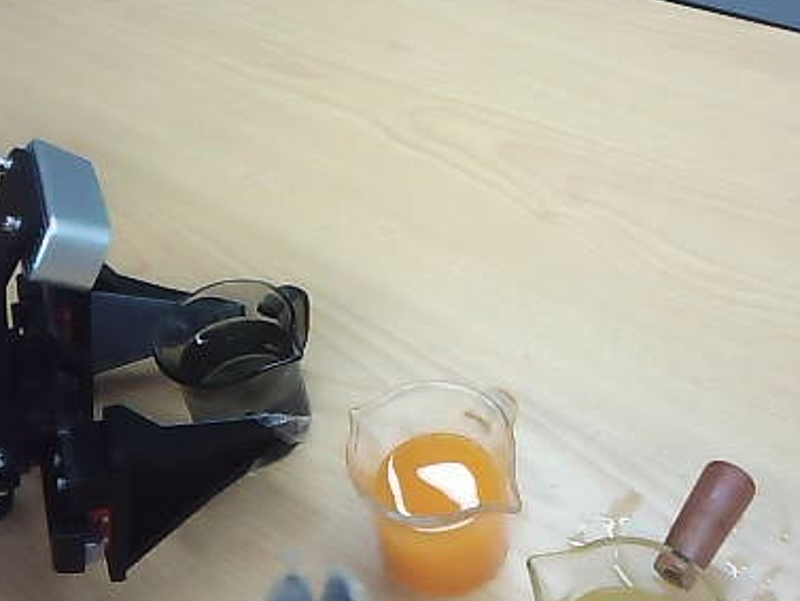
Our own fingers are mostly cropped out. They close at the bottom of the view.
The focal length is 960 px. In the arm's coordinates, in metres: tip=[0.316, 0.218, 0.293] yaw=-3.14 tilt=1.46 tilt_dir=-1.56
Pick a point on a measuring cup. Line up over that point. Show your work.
Measuring cup: pixel (431, 447)
Spot straight below the gripper: below the image
Offset right in the image ≈ -0.004 m
Offset up in the image ≈ 0.181 m
Image right, in the arm's axes = (cos(yaw), sin(yaw)) = (cos(-3.14), sin(-3.14)) = (-1.000, -0.002)
Image up, in the arm's axes = (-sin(yaw), cos(yaw)) = (0.002, -1.000)
Move = offset right · image right + offset up · image up = -0.004 · (-1.000, -0.002) + 0.181 · (0.002, -1.000) = (0.004, -0.181) m
Goal = tip + move = (0.316, 0.218) + (0.004, -0.181) = (0.320, 0.037) m
Distance to move = √(0.004² + (-0.181)²) = 0.181 m
Lined up before moving (within 0.02 m)? 0.181 ≥ 0.02, so no
